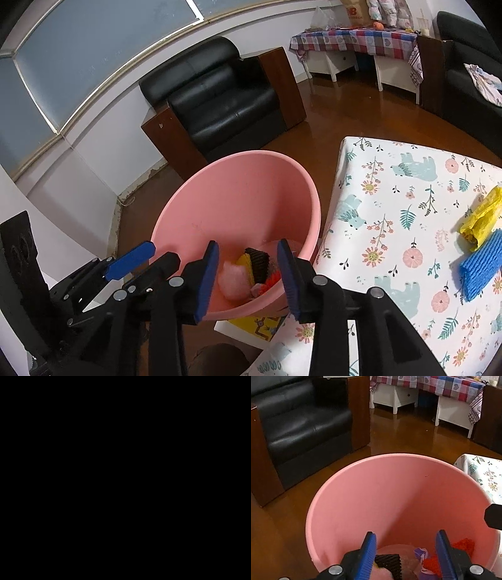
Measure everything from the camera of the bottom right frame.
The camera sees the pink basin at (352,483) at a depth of 269 mm.
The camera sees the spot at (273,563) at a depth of 659 mm.
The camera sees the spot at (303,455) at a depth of 986 mm.
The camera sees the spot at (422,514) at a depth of 309 mm.
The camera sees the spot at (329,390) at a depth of 1123 mm.
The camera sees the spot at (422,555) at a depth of 303 mm.
